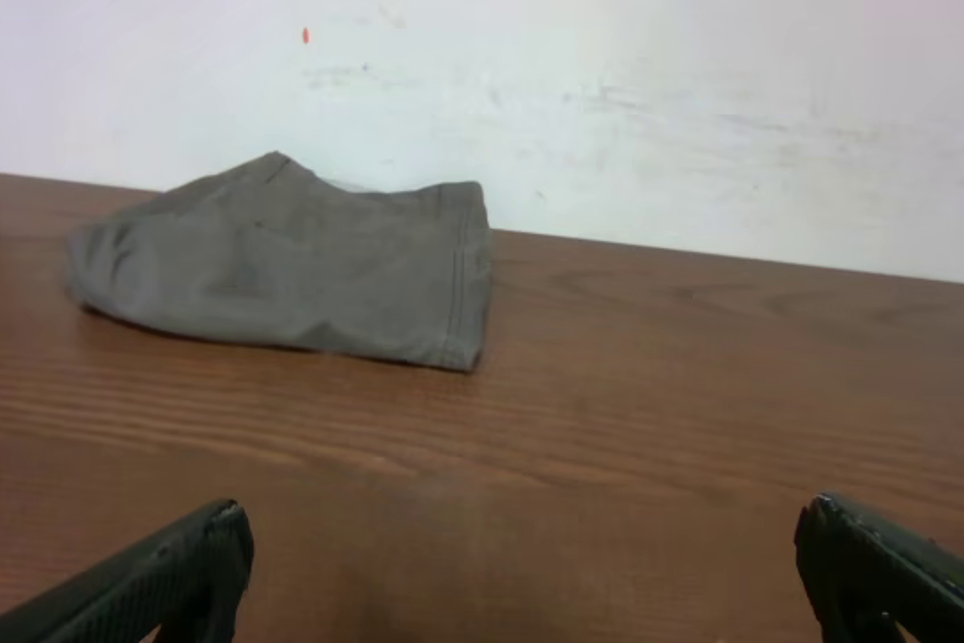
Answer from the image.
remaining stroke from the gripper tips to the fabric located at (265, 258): 33.7 centimetres.
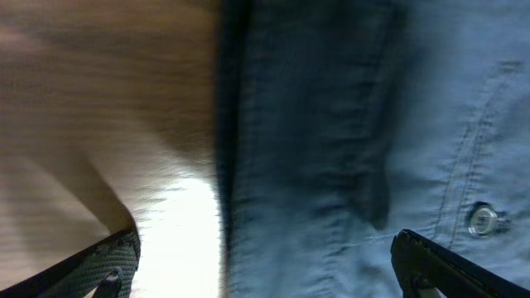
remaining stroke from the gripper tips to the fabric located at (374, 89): 2.9 centimetres.
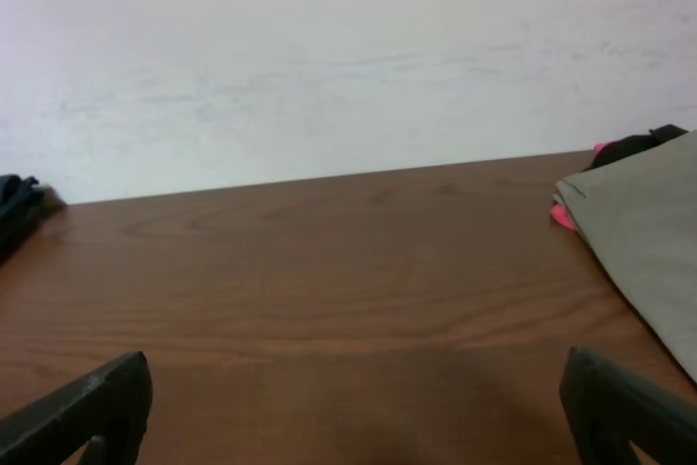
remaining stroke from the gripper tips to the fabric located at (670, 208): 30.1 centimetres.
